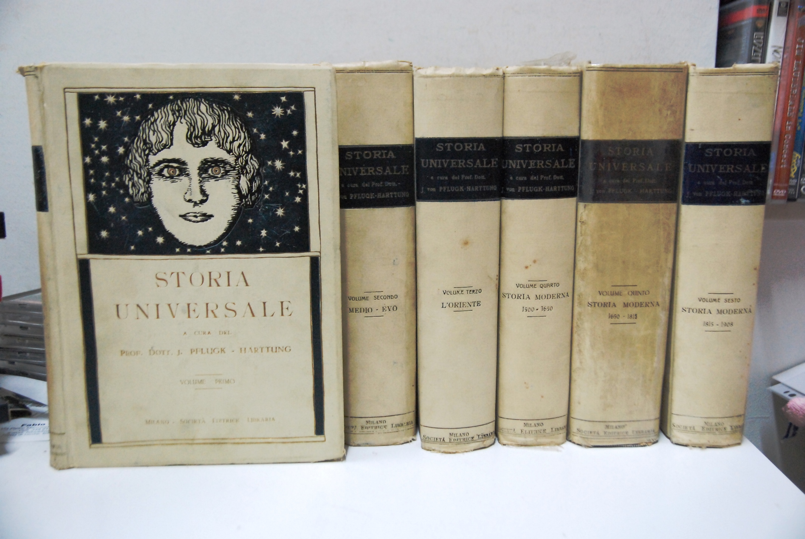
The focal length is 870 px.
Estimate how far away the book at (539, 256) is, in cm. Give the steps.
Endpoints: (541, 67), (534, 445)
Actual size ≈ 32.3 cm
Size in the image = √((541 − 534)² + (445 − 67)²) = 378 px
Distance from the camera = focal length × actual size / size in the image = 870 × 32.3 / 378 = 74.3 cm
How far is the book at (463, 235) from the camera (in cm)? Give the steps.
Endpoints: (458, 68), (458, 451)
Actual size ≈ 32.2 cm
Size in the image = 451 − 68 = 383 px
Distance from the camera = focal length × actual size / size in the image = 870 × 32.2 / 383 = 73.1 cm
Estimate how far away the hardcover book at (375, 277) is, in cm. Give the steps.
Endpoints: (373, 62), (380, 444)
Actual size ≈ 32.6 cm
Size in the image = √((380 − 373)² + (444 − 62)²) = 382 px
Distance from the camera = focal length × actual size / size in the image = 870 × 32.6 / 382 = 74.2 cm
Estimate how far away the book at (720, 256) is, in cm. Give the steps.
Endpoints: (734, 65), (698, 446)
Actual size ≈ 32.5 cm
Size in the image = √((734 − 698)² + (446 − 65)²) = 383 px
Distance from the camera = focal length × actual size / size in the image = 870 × 32.5 / 383 = 73.8 cm
